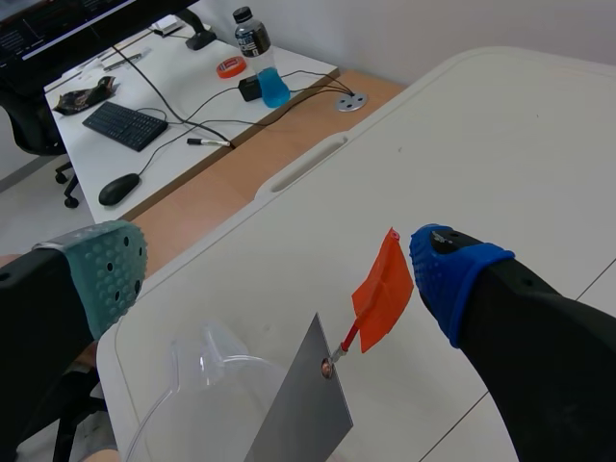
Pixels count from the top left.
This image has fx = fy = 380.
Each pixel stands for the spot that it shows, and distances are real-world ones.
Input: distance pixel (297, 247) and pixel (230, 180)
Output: 50.1 cm.
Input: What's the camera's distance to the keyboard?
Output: 107.3 cm.
